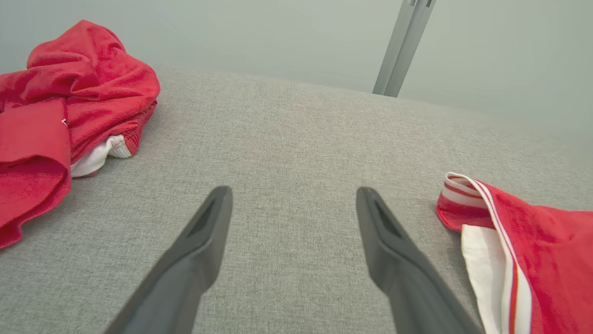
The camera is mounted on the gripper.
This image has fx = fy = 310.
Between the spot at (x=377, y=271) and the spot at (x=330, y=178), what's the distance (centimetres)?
17.1 centimetres
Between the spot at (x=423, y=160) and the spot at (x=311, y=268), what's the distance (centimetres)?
17.6 centimetres
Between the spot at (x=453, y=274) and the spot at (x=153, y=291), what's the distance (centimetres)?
19.9 centimetres
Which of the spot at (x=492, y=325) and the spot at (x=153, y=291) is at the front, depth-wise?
the spot at (x=153, y=291)
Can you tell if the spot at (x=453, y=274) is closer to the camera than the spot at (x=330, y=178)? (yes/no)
yes
